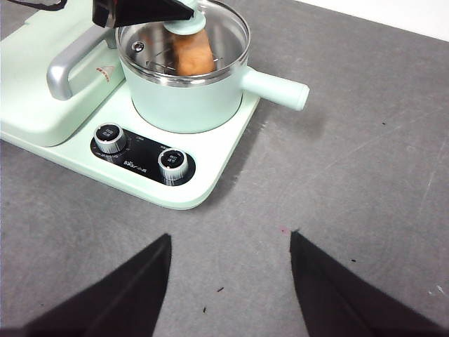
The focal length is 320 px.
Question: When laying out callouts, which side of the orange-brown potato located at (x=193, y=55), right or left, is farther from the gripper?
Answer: left

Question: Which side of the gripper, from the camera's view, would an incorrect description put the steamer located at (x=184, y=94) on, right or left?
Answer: right

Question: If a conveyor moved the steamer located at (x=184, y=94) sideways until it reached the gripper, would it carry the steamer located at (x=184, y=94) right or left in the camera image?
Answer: right

